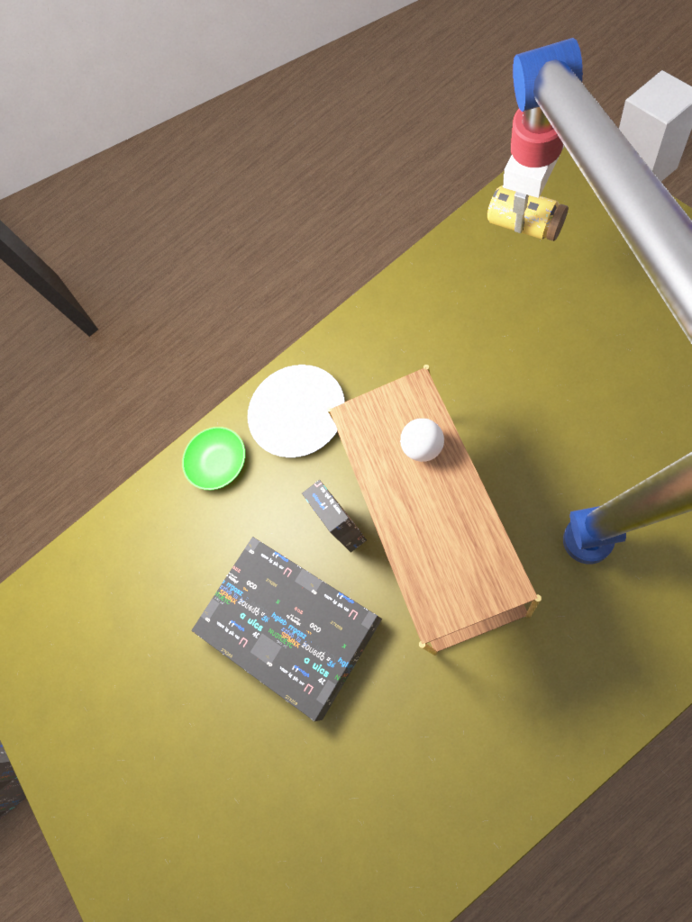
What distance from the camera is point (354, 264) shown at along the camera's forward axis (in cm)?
249.7

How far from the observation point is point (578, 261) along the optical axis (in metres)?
1.31

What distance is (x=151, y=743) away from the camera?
116.6 cm

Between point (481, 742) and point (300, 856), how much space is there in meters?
0.36

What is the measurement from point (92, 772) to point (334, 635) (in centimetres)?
53.5

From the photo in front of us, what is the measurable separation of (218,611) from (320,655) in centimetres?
21.2

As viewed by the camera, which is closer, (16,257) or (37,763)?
(37,763)

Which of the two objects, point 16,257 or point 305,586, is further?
point 16,257

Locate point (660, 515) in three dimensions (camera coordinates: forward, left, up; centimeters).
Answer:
(65.5, -32.9, -5.7)

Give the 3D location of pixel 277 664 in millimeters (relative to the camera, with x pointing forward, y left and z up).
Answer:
(1110, 120, -360)

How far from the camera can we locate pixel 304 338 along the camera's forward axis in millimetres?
1394

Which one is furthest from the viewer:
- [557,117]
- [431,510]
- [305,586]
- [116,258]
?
[116,258]

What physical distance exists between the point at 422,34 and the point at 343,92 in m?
0.45

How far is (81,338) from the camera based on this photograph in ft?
8.75

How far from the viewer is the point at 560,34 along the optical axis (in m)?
2.67

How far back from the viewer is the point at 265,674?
3.635 ft

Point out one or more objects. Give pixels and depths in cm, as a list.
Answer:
- box (286,628): 112.7 cm

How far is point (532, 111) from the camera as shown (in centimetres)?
81.3
